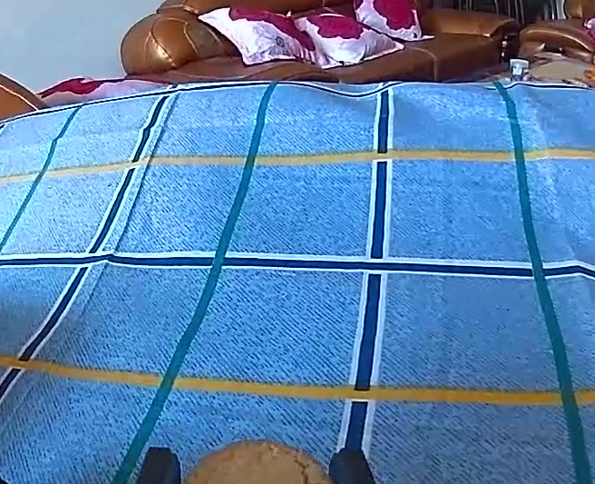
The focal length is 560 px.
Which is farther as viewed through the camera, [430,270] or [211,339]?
[430,270]

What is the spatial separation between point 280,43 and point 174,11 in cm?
57.8

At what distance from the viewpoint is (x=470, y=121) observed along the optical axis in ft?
1.046

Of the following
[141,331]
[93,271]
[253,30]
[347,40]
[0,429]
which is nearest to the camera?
[0,429]

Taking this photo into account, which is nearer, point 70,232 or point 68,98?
point 70,232

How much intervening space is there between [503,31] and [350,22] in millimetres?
1112

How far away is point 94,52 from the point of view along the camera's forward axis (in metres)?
2.386

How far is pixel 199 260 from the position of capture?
280mm

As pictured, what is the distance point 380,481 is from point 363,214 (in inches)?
6.18

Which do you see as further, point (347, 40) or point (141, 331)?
point (347, 40)

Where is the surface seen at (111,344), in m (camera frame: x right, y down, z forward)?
(-0.084, 0.045, 0.239)

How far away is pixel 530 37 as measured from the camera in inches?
116.27

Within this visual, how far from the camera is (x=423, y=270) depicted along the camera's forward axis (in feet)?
0.846

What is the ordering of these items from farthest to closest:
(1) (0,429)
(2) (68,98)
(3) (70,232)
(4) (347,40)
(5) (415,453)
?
(4) (347,40)
(2) (68,98)
(3) (70,232)
(1) (0,429)
(5) (415,453)

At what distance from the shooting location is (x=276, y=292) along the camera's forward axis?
0.840ft

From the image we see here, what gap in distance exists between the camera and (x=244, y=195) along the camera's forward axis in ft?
1.028

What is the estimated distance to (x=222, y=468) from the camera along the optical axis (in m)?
0.106

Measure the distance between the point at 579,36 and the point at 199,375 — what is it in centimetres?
328.3

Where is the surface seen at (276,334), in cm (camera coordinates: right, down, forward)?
(-0.9, 3.9, 23.3)

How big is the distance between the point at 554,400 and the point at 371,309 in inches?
3.50

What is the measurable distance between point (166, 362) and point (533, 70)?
202.8cm

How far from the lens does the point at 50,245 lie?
31.2 cm

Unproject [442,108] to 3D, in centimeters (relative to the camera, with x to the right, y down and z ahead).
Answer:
(9.0, -8.4, 33.1)
